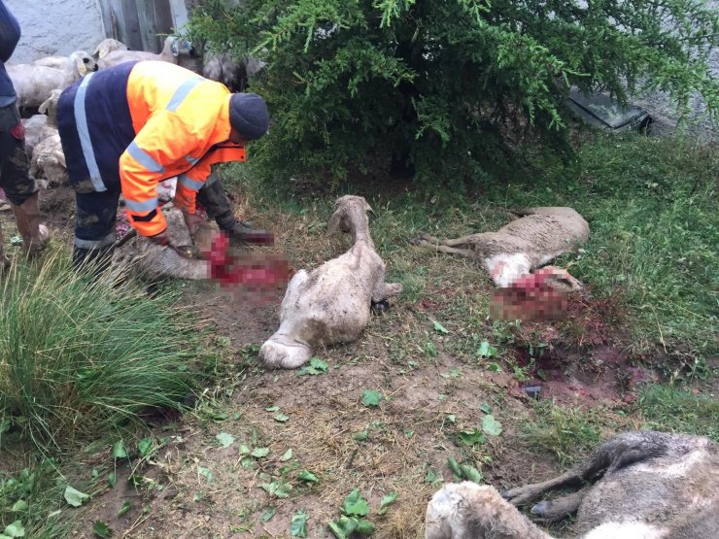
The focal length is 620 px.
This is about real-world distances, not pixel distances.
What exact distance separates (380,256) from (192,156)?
1.54 metres

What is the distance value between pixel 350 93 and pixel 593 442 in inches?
138

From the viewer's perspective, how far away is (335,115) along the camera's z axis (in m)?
5.52

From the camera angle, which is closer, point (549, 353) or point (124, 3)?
point (549, 353)

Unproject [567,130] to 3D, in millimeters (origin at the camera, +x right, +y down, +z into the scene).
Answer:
(1959, -1306, 5848)

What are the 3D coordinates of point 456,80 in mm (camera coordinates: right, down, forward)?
(834, -1635, 5371)

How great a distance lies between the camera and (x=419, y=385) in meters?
3.63

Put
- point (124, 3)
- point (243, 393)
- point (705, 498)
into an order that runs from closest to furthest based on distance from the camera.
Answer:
point (705, 498) < point (243, 393) < point (124, 3)

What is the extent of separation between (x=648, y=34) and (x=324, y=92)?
9.31 ft

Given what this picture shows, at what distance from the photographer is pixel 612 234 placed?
16.3 ft

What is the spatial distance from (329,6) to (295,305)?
226 centimetres

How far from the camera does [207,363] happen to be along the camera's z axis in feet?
12.4

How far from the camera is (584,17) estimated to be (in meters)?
5.40

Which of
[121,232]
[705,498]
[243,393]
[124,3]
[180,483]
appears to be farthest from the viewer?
[124,3]

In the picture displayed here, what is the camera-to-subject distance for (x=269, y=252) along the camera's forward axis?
4.79 meters

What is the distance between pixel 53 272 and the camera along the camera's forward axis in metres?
4.00

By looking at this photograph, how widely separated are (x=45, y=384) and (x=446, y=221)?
3329 millimetres

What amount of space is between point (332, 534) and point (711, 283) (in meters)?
3.35

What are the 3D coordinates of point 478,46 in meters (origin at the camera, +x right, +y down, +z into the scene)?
(0.94, -1.77, 4.93)

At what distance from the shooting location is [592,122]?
7191mm

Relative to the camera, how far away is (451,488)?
242 cm

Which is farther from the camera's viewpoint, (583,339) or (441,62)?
(441,62)

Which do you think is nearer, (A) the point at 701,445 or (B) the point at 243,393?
(A) the point at 701,445
